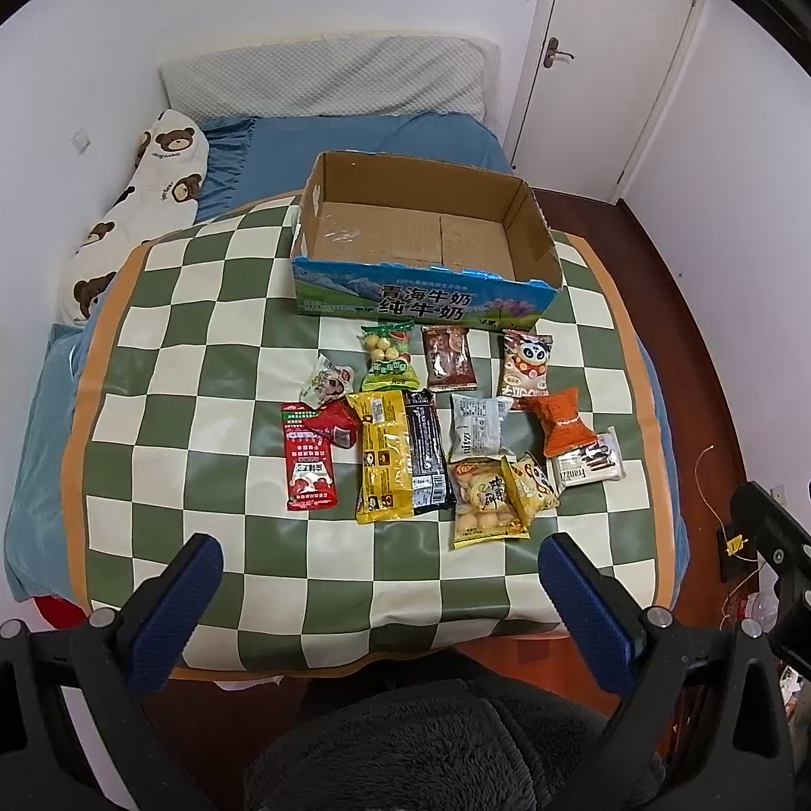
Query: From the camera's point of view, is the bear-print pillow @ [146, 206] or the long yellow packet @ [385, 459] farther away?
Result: bear-print pillow
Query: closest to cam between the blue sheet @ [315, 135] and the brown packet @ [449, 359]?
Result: brown packet
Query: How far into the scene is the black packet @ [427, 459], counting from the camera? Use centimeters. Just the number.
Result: 42.5
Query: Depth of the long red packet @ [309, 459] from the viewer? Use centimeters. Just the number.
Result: 42.4
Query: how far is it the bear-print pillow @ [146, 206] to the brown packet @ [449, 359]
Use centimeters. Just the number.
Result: 124.3
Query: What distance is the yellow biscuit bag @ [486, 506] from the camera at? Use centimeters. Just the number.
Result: 40.8
